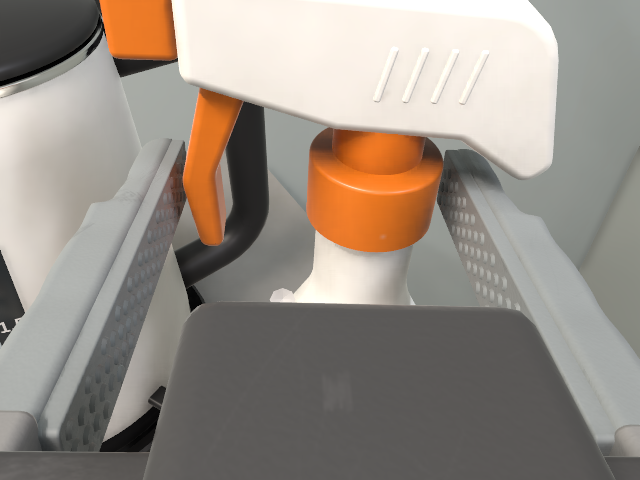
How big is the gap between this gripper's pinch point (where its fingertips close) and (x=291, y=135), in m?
0.441

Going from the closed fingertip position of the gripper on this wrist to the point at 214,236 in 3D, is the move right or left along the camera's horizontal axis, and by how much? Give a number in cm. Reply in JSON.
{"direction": "left", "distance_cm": 2.6}

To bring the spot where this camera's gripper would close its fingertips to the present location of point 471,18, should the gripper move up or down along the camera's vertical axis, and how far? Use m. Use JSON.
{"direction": "up", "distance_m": 0.022}

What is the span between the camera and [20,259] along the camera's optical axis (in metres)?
0.216

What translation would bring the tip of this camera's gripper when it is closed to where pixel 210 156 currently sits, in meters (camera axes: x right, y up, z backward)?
(-0.024, -0.001, 0.035)

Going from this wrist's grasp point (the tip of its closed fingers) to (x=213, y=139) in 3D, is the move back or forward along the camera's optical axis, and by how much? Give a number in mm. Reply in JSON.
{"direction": "back", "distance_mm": 38}

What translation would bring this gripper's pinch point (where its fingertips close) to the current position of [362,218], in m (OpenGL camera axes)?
(0.011, -0.015, 0.032)

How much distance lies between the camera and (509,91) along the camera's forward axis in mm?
120

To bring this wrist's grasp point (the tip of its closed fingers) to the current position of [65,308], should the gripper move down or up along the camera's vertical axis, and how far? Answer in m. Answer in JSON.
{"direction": "down", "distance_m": 0.031}

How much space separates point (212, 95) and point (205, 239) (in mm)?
41

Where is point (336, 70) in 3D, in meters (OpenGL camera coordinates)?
(0.003, 0.034, -0.115)

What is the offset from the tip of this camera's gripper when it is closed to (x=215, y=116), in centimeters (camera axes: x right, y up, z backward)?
(-2.1, 0.7, 4.1)

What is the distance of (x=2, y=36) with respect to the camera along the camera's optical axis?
192 millimetres

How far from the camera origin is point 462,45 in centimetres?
11.3

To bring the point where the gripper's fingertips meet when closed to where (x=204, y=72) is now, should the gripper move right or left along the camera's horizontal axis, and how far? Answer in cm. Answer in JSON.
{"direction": "left", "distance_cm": 2.1}

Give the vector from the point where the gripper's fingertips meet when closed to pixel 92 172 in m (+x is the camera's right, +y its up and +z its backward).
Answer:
(-0.087, 0.006, -0.057)

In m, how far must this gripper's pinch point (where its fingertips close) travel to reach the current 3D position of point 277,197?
0.334

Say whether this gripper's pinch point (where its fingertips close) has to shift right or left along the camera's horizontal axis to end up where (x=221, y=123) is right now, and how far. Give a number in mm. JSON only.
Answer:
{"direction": "left", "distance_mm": 20}
